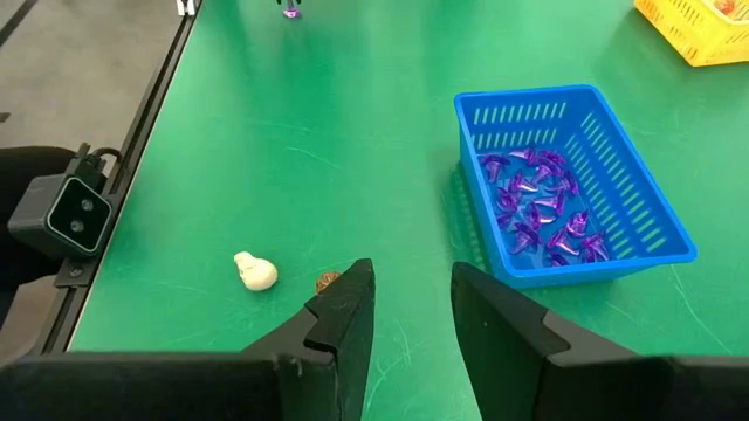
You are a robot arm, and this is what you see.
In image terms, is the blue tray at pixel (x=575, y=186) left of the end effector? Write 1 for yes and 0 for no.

0

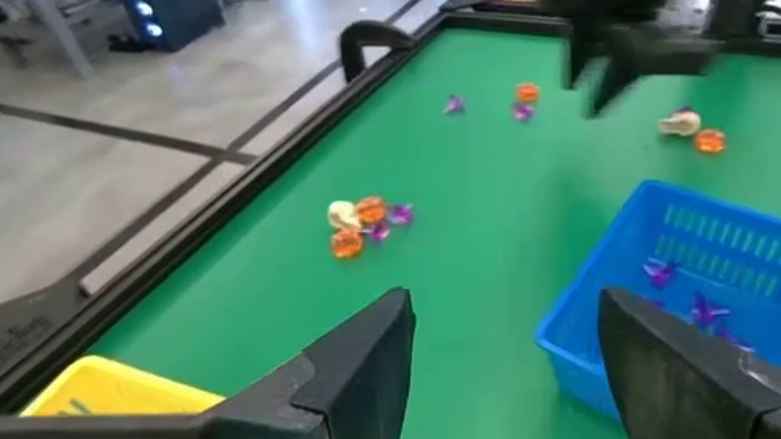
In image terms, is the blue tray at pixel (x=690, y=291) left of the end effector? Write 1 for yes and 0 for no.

0

